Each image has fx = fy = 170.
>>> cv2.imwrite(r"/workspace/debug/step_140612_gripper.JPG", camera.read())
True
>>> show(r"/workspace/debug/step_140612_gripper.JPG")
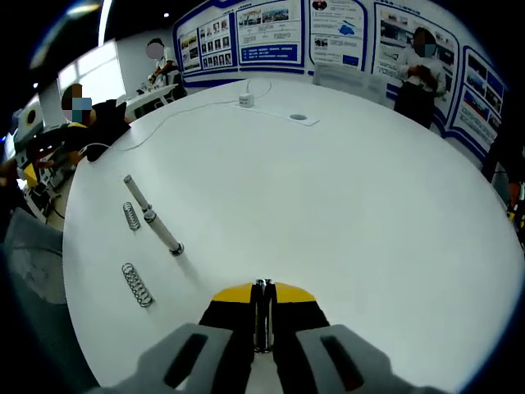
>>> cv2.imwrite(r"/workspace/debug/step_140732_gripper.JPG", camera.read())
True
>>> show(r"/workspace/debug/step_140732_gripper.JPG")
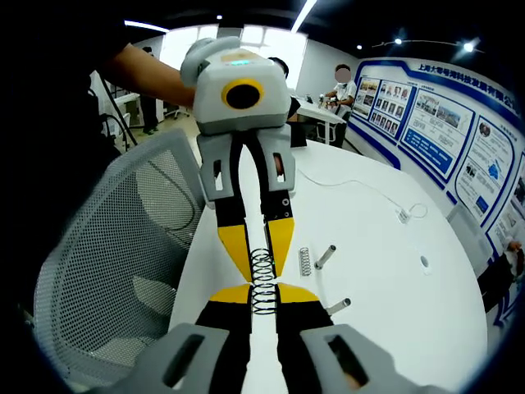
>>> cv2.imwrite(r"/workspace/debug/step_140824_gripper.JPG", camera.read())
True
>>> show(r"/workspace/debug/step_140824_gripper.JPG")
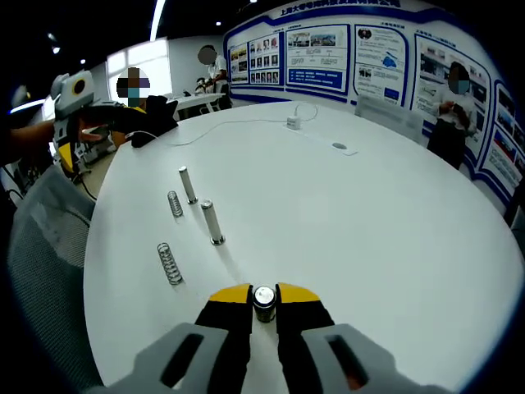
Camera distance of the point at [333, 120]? Around 643 millimeters.
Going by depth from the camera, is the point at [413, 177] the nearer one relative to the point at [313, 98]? Yes.
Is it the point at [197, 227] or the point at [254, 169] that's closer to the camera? The point at [197, 227].
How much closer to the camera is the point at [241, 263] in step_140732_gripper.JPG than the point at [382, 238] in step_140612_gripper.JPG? 32 millimeters.
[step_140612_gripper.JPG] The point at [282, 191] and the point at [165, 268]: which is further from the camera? The point at [282, 191].
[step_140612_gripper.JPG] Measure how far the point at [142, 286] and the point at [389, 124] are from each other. Around 685 millimeters.
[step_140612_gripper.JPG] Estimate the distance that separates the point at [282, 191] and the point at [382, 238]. Around 133 millimeters.
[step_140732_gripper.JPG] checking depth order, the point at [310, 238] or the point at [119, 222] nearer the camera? The point at [119, 222].
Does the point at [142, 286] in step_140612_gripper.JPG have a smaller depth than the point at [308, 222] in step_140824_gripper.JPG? Yes.
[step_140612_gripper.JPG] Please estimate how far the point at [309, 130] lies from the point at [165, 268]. Around 343 millimeters.
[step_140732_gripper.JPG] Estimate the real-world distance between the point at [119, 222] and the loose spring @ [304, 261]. Around 305 millimeters.
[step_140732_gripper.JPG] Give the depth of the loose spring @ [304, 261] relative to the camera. Around 283 millimeters.
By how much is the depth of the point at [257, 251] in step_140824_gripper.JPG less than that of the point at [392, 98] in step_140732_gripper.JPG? 1883 millimeters.
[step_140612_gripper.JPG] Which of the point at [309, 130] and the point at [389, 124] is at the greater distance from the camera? The point at [389, 124].
